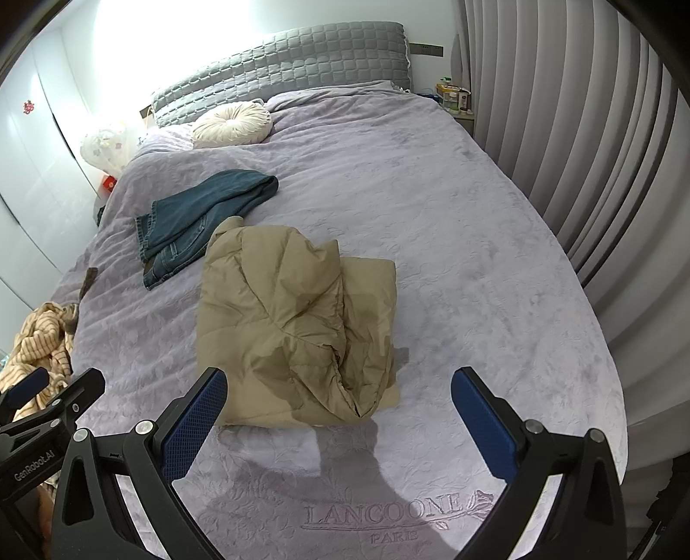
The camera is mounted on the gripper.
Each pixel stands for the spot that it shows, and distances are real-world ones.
<question>Distance from the point at x=280, y=172 to the point at x=249, y=435?</question>
<answer>roughly 648 mm</answer>
<question>Is the point at x=385, y=428 at less than 400 mm from the camera?</question>
<answer>yes</answer>
<question>Depth difference? the point at x=470, y=127 vs. the point at x=249, y=435.</question>
<answer>roughly 999 mm</answer>
